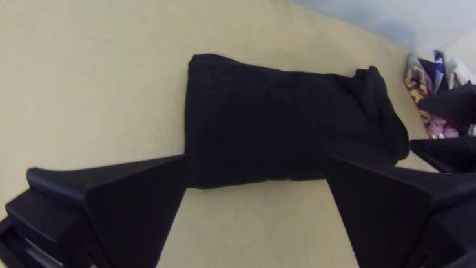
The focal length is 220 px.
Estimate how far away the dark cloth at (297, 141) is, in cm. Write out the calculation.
Real size ≈ 13.5 cm
Edges: (297, 72), (297, 179)
Apparent size = 179 - 72 = 107 px
Distance = focal length * real size / apparent size = 220 * 13.5 / 107 = 27.8 cm
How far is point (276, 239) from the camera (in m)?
0.23
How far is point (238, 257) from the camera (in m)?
0.21
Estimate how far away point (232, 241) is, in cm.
21.4
